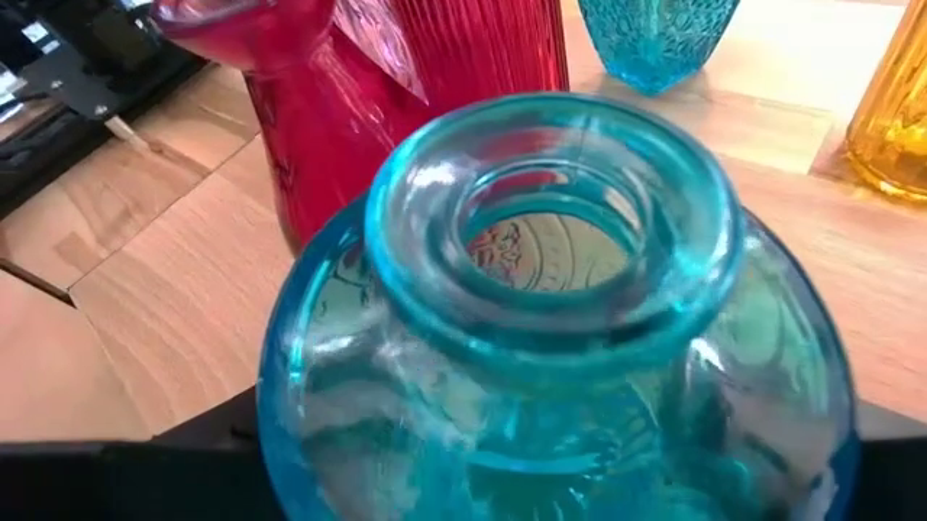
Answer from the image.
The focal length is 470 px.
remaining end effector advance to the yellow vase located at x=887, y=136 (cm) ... 9.0
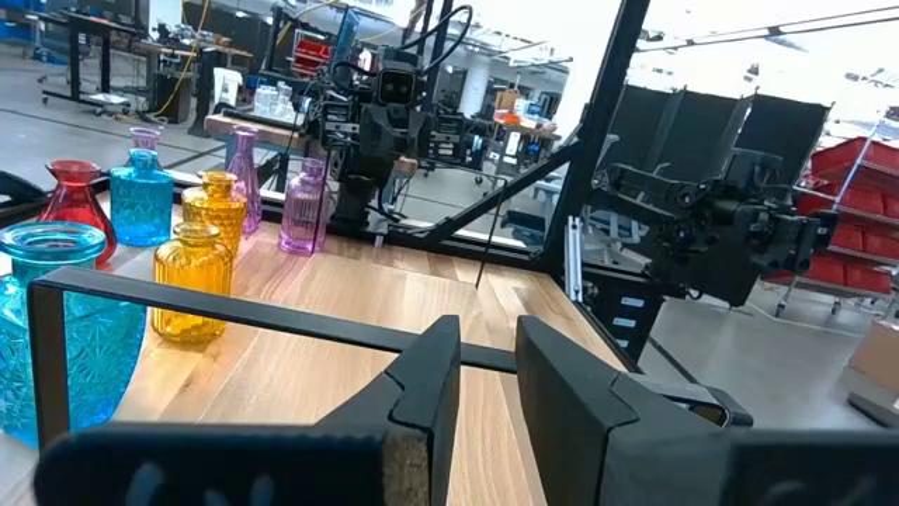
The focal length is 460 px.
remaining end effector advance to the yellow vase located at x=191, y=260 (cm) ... 25.3
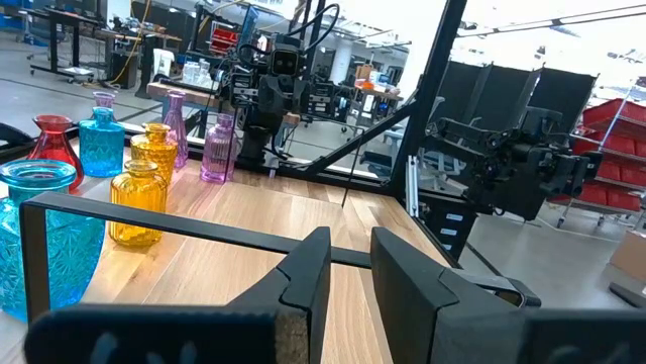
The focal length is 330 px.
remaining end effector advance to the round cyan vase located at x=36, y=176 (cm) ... 14.3
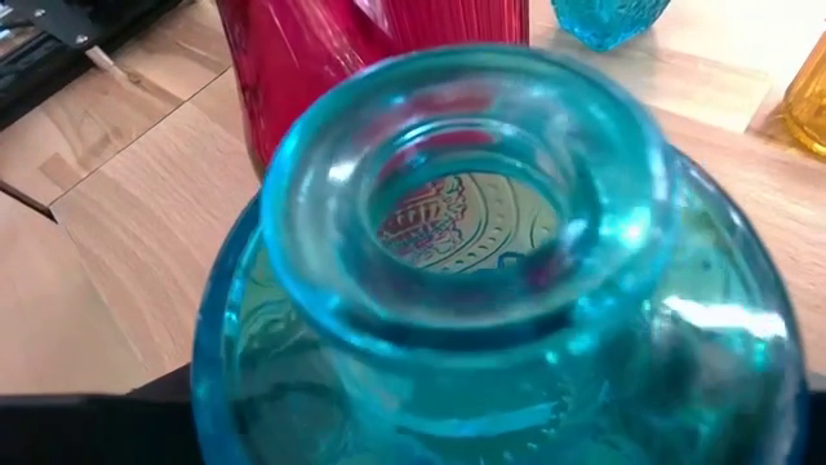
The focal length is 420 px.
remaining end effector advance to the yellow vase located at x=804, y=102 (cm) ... 9.4
